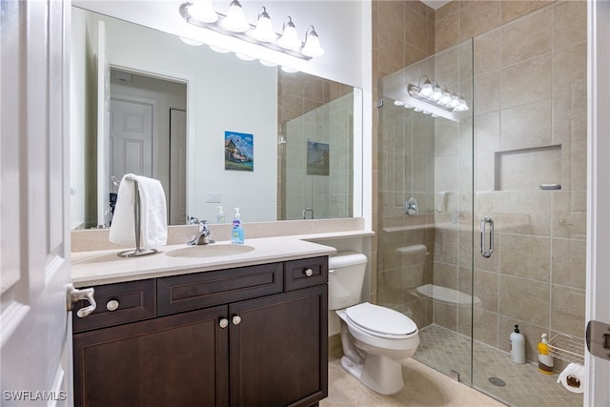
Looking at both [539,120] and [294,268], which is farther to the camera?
[539,120]

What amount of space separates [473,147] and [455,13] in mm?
1339

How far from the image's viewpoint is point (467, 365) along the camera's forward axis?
194 cm

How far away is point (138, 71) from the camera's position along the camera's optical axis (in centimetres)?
156

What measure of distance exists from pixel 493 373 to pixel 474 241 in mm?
876

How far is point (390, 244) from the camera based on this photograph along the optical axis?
2.36 metres

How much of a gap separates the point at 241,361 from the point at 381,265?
4.61 feet

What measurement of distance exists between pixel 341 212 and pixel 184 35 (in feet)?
5.06

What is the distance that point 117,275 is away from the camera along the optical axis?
101 centimetres

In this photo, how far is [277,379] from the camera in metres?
1.38

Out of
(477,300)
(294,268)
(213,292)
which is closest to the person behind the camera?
(213,292)

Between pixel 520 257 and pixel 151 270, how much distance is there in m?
2.33

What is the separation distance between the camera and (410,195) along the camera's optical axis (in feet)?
7.77

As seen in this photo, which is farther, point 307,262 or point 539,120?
point 539,120

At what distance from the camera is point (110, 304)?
101 centimetres

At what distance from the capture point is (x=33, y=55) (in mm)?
398

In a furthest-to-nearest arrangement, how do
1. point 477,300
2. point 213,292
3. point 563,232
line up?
1. point 477,300
2. point 563,232
3. point 213,292

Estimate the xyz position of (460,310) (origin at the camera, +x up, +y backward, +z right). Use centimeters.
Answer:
(-82, -223, 119)

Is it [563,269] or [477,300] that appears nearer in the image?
[563,269]

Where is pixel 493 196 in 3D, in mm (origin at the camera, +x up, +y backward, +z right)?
(50, -2193, 1414)

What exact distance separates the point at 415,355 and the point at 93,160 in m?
2.37

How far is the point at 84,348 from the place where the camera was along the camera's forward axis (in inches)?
38.3

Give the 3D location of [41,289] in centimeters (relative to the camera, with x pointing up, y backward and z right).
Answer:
(-13, -43, -39)
